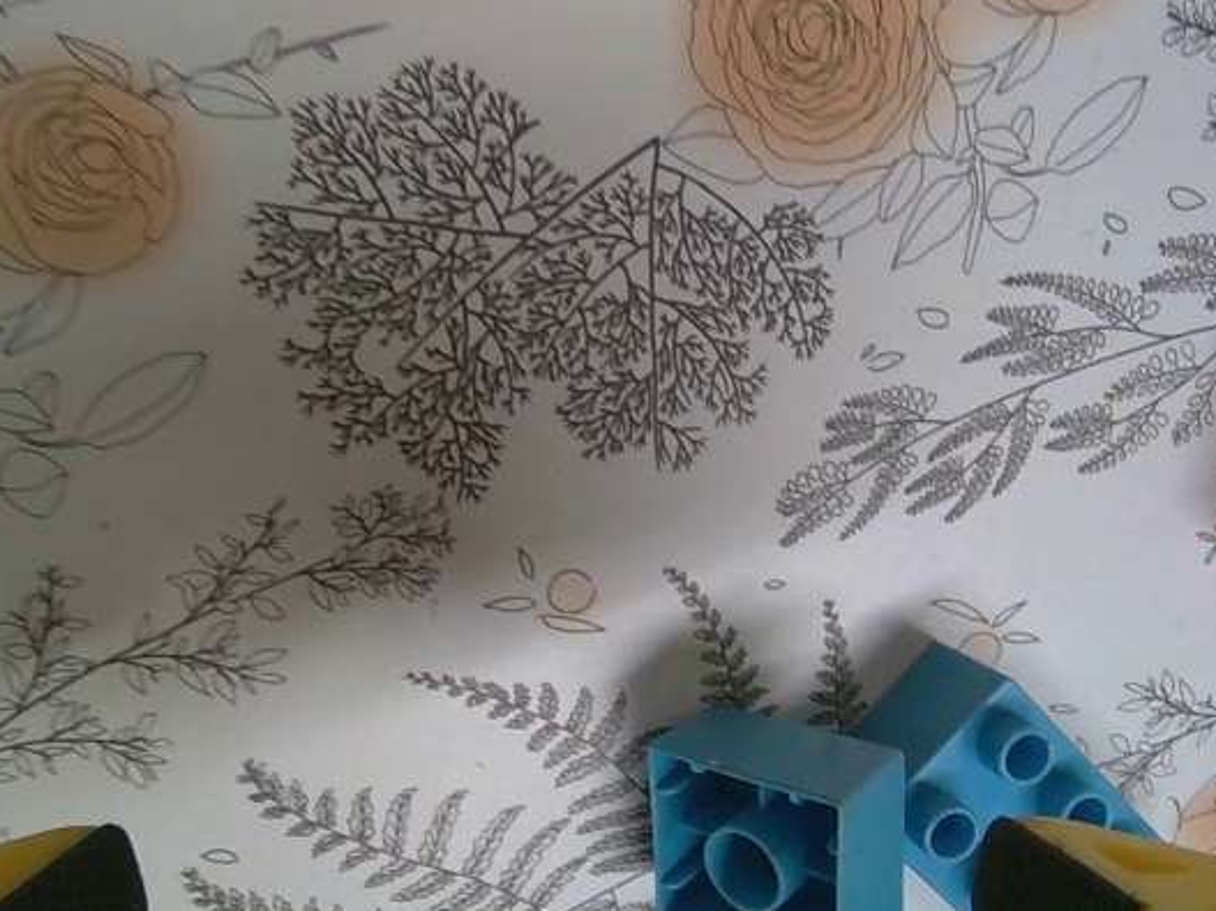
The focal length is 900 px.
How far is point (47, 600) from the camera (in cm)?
12.7
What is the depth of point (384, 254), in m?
0.127
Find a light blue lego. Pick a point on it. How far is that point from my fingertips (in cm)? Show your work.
Where the fingertips would meet: pixel (555, 865), depth: about 9.4 cm
Light blue lego: pixel (778, 836), depth: about 12.4 cm
Forward = object depth - fingertip depth = 12.4 - 9.4 = 3.0 cm
Right of the fingertips: about 3.2 cm
Down from the fingertips: about 0.7 cm
Total distance = sqrt(forward^2 + right^2 + down^2) = sqrt(3.0^2 + 3.2^2 + 0.7^2) = 4.4 cm
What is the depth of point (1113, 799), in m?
0.140
